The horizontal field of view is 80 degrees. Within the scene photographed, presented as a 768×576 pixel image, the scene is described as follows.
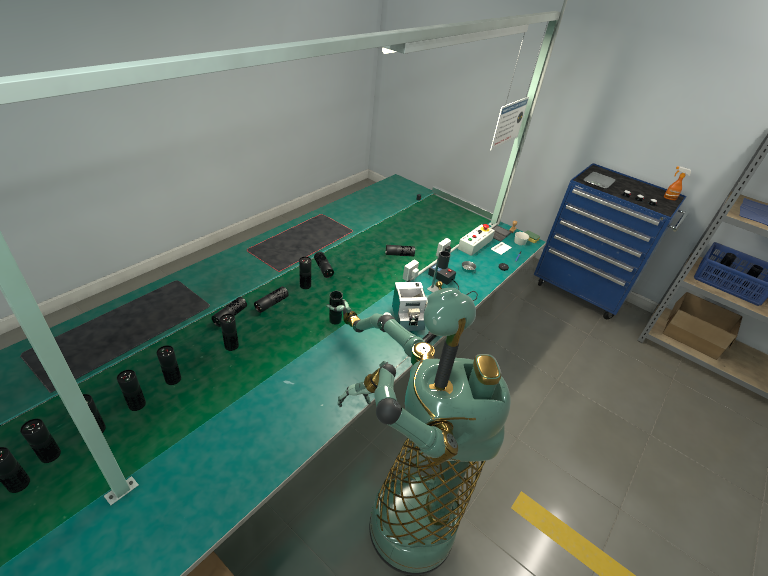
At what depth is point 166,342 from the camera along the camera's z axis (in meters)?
1.966

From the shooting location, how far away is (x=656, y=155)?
10.515 feet

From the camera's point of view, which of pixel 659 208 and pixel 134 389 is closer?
pixel 134 389

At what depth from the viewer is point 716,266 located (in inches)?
115.38

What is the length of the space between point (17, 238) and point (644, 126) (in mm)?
4094

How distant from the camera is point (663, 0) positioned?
9.240 feet

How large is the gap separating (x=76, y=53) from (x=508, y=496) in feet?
10.892

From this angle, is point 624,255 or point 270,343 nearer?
point 270,343

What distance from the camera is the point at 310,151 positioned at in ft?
13.827

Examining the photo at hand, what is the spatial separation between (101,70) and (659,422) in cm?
325.6

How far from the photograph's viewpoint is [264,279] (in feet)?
7.734

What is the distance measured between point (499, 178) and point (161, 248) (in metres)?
2.871

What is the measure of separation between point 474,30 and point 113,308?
1.956m

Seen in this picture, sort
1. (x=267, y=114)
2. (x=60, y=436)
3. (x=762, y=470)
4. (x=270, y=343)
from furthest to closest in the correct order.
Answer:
1. (x=267, y=114)
2. (x=762, y=470)
3. (x=270, y=343)
4. (x=60, y=436)

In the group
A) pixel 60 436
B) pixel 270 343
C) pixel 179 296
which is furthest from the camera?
pixel 179 296

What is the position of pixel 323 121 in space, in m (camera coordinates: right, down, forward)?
(-0.553, -1.523, 4.163)

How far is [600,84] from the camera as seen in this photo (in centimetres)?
323.4

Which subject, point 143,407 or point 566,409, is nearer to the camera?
point 143,407

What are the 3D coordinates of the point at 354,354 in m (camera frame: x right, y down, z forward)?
(-0.131, 0.295, 2.020)

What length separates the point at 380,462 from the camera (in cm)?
244.5

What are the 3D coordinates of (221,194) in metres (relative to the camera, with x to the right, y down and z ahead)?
(-1.309, -0.753, 3.667)

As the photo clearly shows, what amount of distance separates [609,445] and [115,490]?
2.520 meters

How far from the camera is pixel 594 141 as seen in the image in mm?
3424
